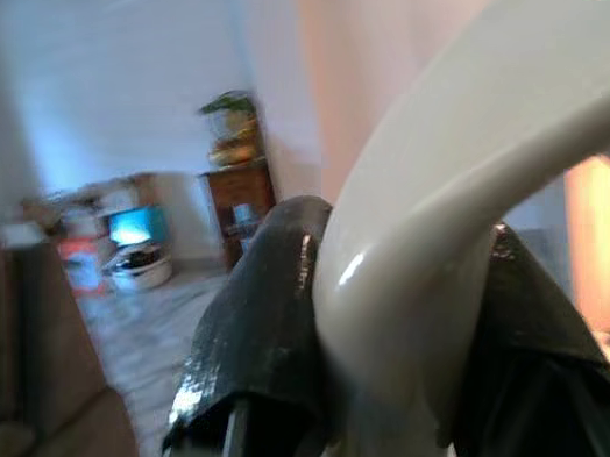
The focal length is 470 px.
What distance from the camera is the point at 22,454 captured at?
0.893m

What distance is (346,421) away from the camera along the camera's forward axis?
0.065 metres

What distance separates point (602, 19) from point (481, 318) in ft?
0.149

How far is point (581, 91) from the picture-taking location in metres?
0.062

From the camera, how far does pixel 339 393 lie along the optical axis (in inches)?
2.46

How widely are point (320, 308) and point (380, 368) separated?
11 millimetres

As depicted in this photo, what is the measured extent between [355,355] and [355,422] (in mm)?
12

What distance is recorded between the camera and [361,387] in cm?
6.1

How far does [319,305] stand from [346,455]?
0.077ft

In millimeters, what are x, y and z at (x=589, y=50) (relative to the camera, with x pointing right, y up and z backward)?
(39, 25, -64)

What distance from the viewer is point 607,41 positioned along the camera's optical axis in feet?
0.204

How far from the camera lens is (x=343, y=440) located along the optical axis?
67 millimetres

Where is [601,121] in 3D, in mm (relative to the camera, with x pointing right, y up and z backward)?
(39, 14, -60)

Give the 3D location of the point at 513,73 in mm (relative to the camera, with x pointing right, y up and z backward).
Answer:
(32, 24, -72)

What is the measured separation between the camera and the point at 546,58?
0.068 m

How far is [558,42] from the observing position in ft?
0.223
